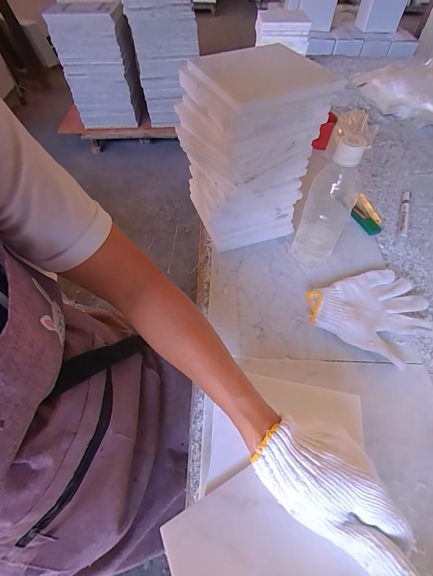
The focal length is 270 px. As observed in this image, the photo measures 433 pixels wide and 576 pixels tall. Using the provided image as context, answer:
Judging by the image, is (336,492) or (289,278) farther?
(289,278)

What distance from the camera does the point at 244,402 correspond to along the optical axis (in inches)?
9.56

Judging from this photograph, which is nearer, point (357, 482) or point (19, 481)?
point (357, 482)

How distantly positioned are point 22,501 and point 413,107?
1105mm

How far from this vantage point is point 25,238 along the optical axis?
0.702 feet

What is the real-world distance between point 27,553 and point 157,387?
0.221 m

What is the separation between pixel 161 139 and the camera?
6.597 feet

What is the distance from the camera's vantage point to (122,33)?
5.252 feet

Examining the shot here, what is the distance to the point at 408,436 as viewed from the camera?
1.077ft

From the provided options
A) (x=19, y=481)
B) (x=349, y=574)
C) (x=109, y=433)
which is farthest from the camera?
(x=109, y=433)

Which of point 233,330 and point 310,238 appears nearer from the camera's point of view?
point 233,330

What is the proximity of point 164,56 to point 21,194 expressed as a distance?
1965 mm

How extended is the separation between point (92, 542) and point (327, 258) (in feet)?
1.665

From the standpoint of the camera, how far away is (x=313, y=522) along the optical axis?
7.93 inches

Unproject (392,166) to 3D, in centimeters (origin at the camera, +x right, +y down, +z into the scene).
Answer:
(42.2, -29.2, 65.1)

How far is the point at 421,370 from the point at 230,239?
34.6cm

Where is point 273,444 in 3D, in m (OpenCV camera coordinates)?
(0.047, 0.131, 0.226)

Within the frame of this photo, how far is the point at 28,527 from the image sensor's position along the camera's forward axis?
271 millimetres

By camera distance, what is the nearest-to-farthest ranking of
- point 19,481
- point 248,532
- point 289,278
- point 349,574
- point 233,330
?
point 349,574, point 248,532, point 19,481, point 233,330, point 289,278

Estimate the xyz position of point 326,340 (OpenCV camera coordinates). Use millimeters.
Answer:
(158, 76, 392)

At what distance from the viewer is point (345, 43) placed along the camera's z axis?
1670mm

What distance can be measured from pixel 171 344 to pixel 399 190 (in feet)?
2.023

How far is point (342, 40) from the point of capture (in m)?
1.676
